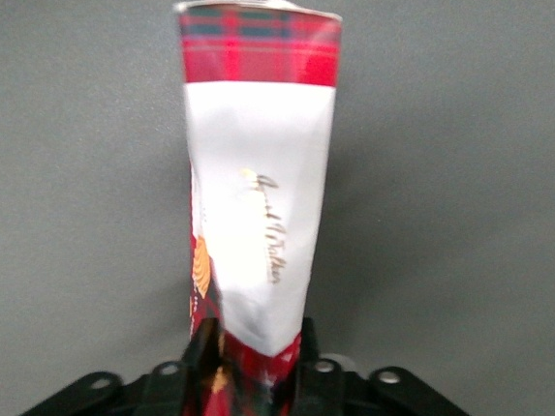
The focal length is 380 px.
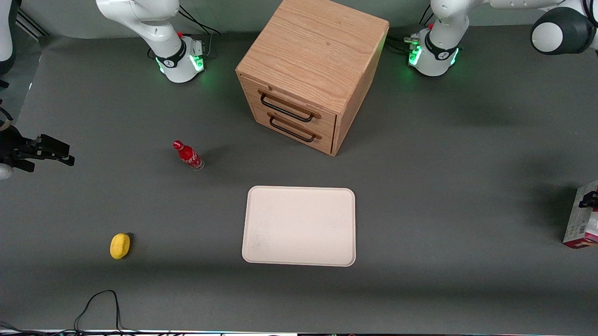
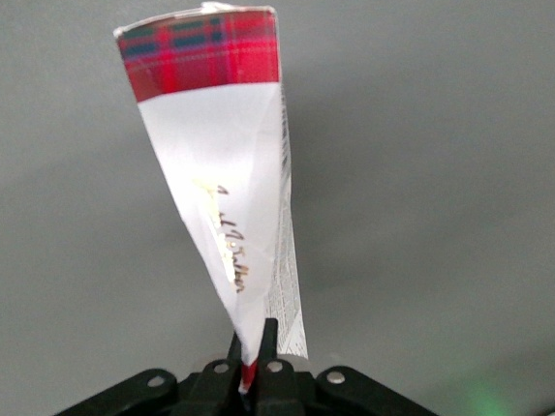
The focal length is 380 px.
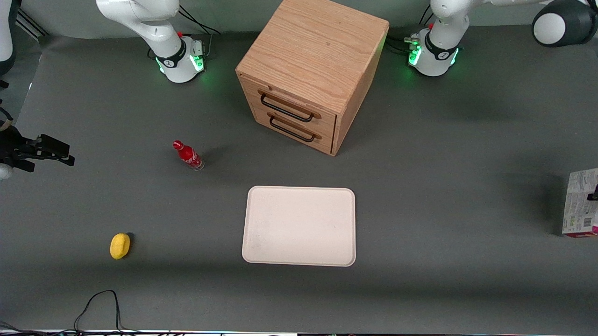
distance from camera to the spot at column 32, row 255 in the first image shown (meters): 0.220
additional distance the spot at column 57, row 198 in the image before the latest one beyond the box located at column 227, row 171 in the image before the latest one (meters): 0.224
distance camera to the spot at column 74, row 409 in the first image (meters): 0.096
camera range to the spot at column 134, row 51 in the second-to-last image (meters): 0.108
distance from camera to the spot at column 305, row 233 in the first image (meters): 0.115
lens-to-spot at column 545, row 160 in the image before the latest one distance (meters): 0.396
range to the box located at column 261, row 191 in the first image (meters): 0.111
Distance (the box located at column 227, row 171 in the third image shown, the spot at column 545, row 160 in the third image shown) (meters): 0.414
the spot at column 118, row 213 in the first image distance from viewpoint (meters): 0.214
